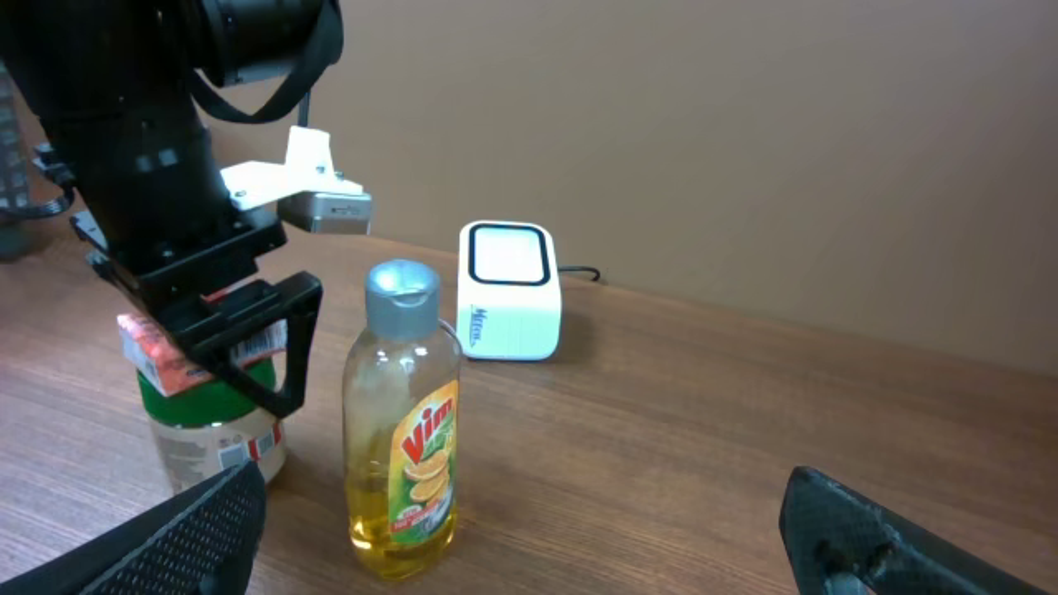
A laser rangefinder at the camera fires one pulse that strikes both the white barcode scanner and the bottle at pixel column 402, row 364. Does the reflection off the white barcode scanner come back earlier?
no

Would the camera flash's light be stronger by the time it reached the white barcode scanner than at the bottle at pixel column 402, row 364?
no

